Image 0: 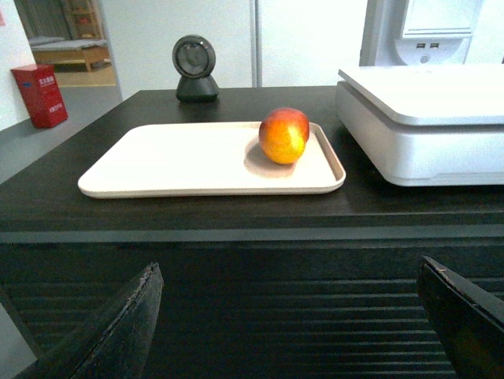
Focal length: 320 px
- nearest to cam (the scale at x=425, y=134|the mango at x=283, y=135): The scale
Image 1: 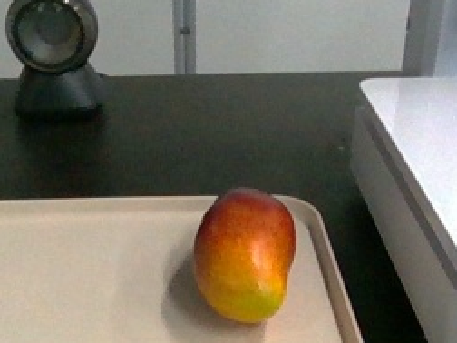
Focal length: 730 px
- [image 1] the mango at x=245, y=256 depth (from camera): 43 cm
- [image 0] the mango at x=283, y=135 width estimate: 6 cm
